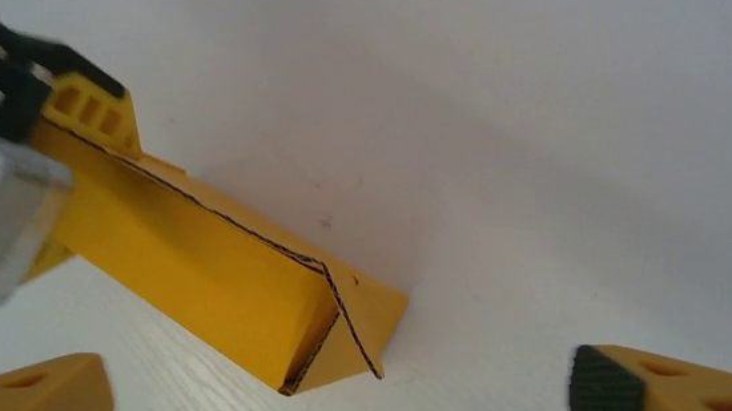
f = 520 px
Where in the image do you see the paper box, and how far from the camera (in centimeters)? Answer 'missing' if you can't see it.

(224, 262), 16.9 cm

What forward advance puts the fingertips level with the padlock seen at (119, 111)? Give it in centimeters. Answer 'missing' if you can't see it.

missing

